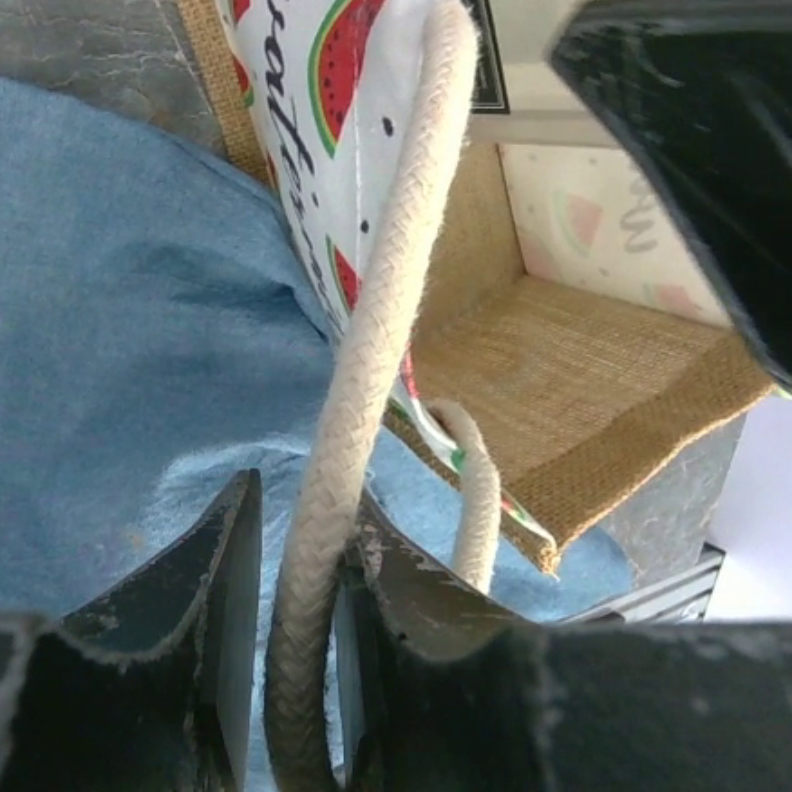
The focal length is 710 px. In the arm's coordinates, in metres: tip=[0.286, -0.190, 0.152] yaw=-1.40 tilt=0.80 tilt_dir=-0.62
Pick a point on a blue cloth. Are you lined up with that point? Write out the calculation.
Blue cloth: at (13, 319)
Going straight down, the gripper lands at: (77, 345)
Error right in the image ≈ -0.019 m
Error up in the image ≈ 0.010 m
Image right, in the arm's axes = (cos(yaw), sin(yaw)) = (cos(-1.40), sin(-1.40)) = (0.170, -0.985)
Image up, in the arm's axes = (-sin(yaw), cos(yaw)) = (0.985, 0.170)
Move = error right × image right + error up × image up = -0.019 × (0.170, -0.985) + 0.010 × (0.985, 0.170) = (0.007, 0.020) m
New position = tip + move = (0.286, -0.190) + (0.007, 0.020) = (0.293, -0.170) m
Length of the move = √(0.007² + 0.020²) = 0.021 m
Lined up (within 0.02 m)? 0.021 ≥ 0.02, so no
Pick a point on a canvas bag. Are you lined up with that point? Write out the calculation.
Canvas bag: at (584, 389)
Going straight down, the gripper lands at: (77, 345)
Error right in the image ≈ 0.160 m
Error up in the image ≈ -0.025 m
Image right, in the arm's axes = (cos(yaw), sin(yaw)) = (cos(-1.40), sin(-1.40)) = (0.170, -0.985)
Image up, in the arm's axes = (-sin(yaw), cos(yaw)) = (0.985, 0.170)
Move = error right × image right + error up × image up = 0.160 × (0.170, -0.985) + (-0.025) × (0.985, 0.170) = (0.003, -0.162) m
New position = tip + move = (0.286, -0.190) + (0.003, -0.162) = (0.289, -0.352) m
Length of the move = √(0.003² + (-0.162)²) = 0.162 m
Lined up (within 0.02 m)? 0.162 ≥ 0.02, so no
